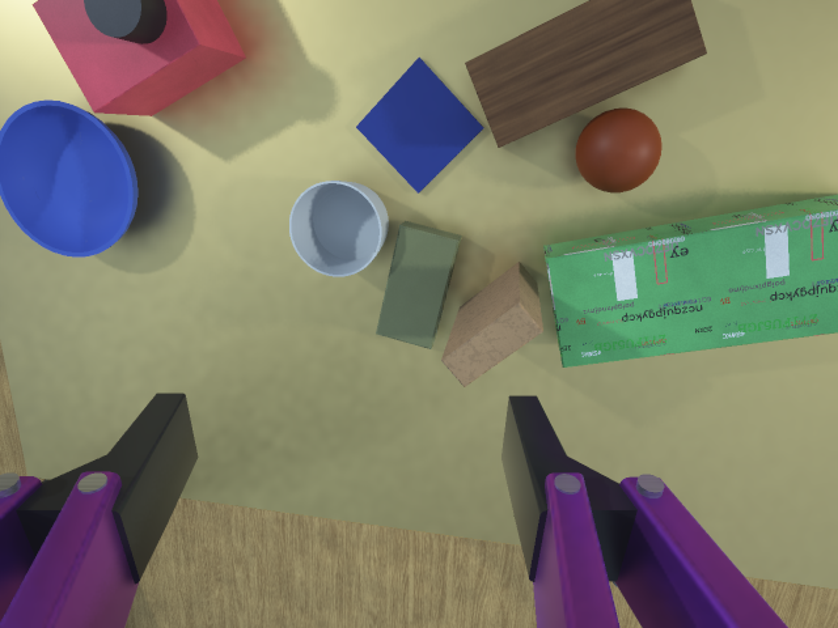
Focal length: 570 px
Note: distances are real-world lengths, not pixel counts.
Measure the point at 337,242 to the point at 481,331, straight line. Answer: 13 cm
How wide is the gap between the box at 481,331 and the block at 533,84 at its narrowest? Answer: 7 cm
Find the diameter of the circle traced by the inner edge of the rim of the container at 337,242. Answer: 5 cm
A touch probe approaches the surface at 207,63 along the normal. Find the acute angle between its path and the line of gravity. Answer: 90 deg
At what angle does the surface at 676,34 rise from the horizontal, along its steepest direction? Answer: 0 deg
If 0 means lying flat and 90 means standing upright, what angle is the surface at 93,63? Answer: 0 deg
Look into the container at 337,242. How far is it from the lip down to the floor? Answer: 3 cm
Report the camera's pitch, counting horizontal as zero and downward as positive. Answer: 70 deg
